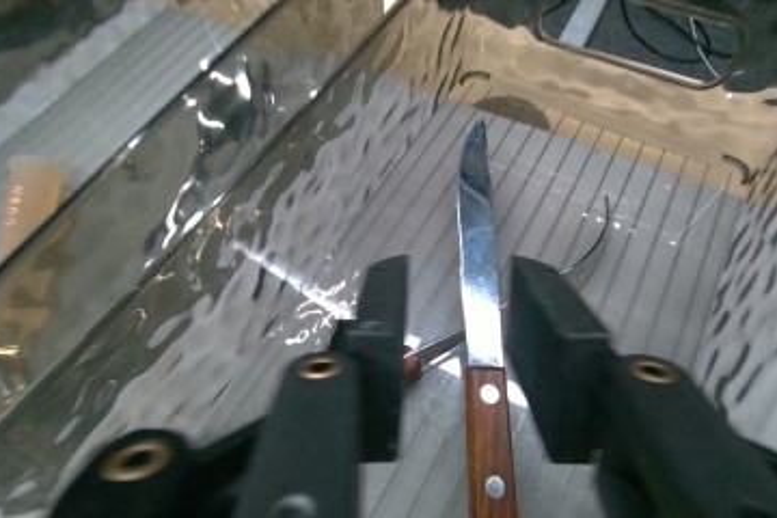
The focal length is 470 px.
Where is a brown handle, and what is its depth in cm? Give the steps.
Location: (491, 452)
Edges: (467, 444), (510, 441)
Apparent size = √((510 − 467)² + (444 − 441)²) = 43 px
Real size ≈ 1.4 cm
Distance from the camera = focal length × real size / apparent size = 470 × 1.4 / 43 = 15.3 cm
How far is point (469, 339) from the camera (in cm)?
16.1
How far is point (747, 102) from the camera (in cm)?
19.5
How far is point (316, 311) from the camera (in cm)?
19.1
